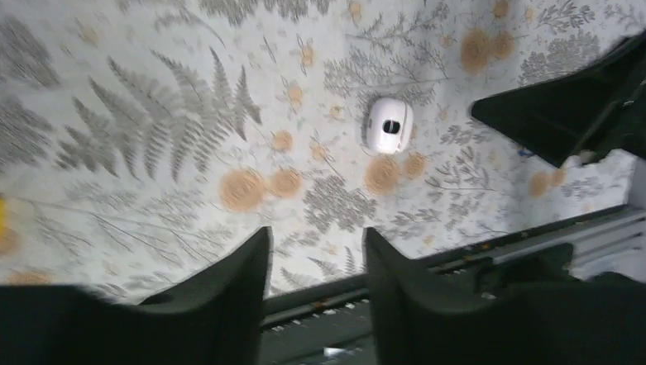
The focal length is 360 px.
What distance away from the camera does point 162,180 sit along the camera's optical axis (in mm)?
289

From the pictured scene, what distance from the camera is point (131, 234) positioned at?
0.947 ft

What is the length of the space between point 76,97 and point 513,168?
472 millimetres

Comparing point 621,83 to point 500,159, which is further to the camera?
point 500,159

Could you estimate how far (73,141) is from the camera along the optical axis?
257mm

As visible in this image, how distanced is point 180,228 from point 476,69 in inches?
13.68

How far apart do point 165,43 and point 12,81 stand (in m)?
0.101

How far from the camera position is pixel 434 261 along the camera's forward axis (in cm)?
44.1

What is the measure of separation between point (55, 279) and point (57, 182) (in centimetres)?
7.8

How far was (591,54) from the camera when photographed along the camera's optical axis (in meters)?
0.469

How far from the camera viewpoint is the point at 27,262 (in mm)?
263

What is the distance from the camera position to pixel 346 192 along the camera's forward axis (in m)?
0.363

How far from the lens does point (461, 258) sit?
46.0 cm

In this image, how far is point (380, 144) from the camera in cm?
34.8

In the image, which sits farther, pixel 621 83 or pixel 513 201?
pixel 513 201

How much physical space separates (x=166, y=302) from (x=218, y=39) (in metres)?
0.258

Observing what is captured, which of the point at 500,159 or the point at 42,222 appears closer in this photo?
the point at 42,222

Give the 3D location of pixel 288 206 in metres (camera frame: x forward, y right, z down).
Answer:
(0.340, -0.033, 0.023)

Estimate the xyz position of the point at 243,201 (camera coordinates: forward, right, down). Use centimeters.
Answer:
(32.1, -7.1, 1.7)

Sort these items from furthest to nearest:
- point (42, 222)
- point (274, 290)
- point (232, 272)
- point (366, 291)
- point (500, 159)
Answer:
point (500, 159) > point (366, 291) > point (274, 290) > point (42, 222) > point (232, 272)

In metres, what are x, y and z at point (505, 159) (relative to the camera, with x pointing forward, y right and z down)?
(0.448, 0.232, -0.029)

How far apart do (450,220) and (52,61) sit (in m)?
0.412

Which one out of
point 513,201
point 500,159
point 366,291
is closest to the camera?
point 366,291
